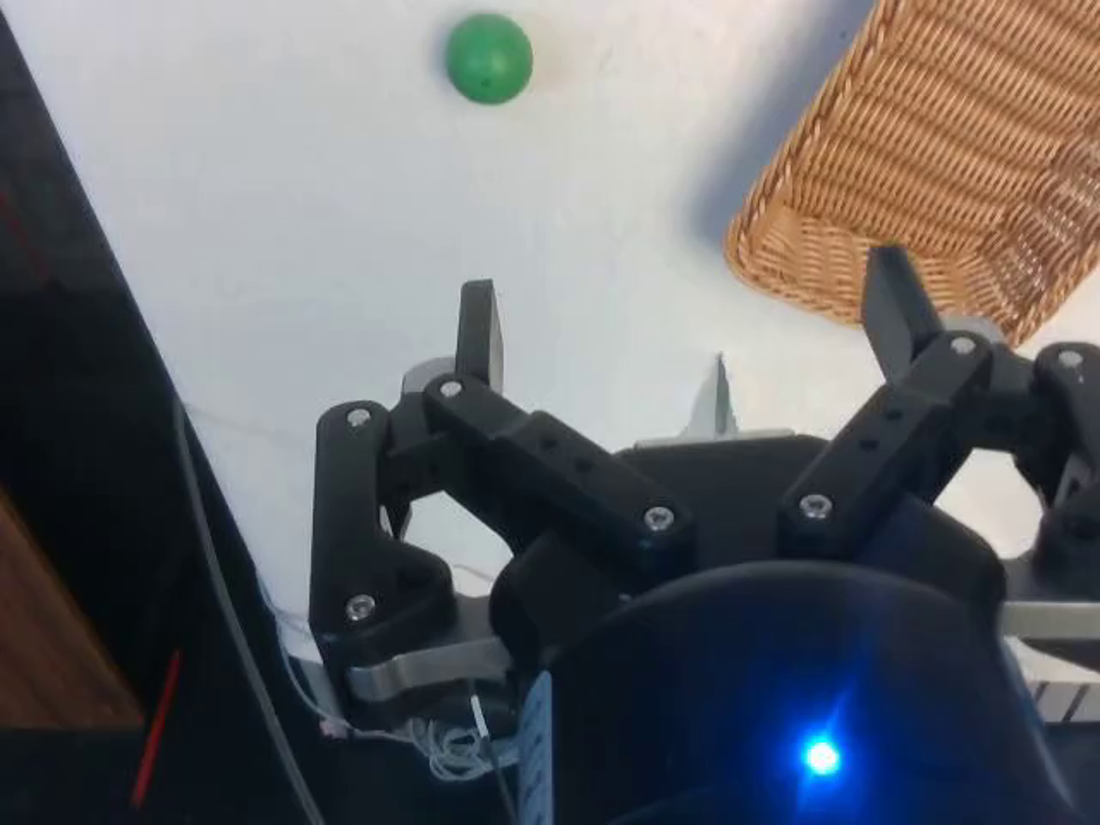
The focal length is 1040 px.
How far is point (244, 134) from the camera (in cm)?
59.0
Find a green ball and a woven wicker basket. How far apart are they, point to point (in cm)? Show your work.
Green ball: at (488, 57), depth ≈ 51.4 cm
Woven wicker basket: at (928, 162), depth ≈ 57.7 cm
Gap across the image ≈ 24.0 cm
Depth gap = 57.7 - 51.4 = 6.3 cm
Total distance = √(gap across the image² + depth gap²) = √(24.0² + 6.3²) = 24.8 cm
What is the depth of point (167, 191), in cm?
61.8
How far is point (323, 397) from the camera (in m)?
0.74
